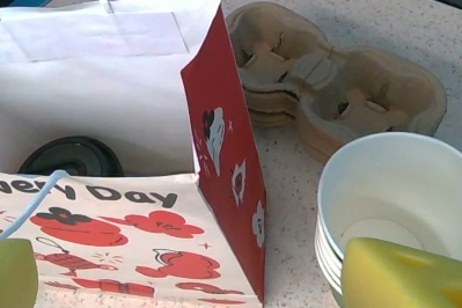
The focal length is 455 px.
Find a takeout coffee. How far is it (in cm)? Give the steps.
Location: (73, 155)
Edges: (31, 154), (116, 156)
Apparent span = sqrt((116 - 31)^2 + (156 - 154)^2) = 85 px
Actual span: about 7.1 cm
Distance = focal length * actual span / apparent span = 455 * 7.1 / 85 = 38.0 cm
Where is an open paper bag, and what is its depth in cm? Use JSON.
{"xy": [42, 101], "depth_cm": 35.6}
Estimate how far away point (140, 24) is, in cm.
26.4
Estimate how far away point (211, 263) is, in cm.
27.6
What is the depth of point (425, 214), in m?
0.273
